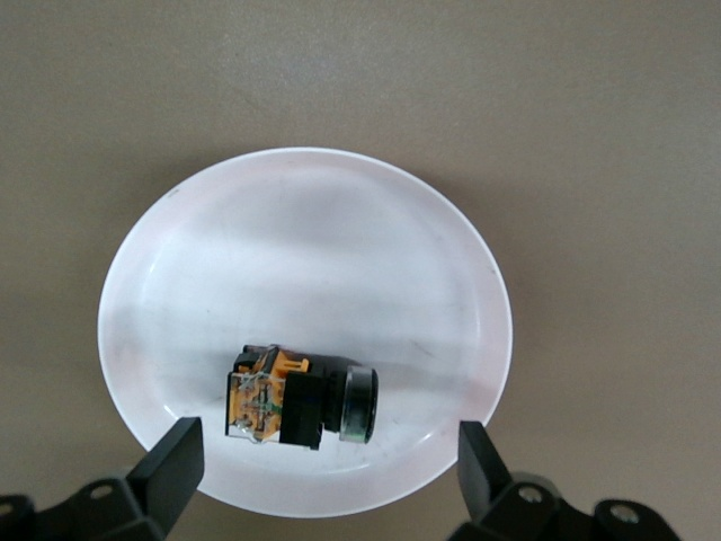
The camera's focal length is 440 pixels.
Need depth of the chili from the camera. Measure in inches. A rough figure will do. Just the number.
no chili visible
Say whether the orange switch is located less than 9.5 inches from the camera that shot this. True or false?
true
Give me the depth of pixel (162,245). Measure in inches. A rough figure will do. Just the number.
7
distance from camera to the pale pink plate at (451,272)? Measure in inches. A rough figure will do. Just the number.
8
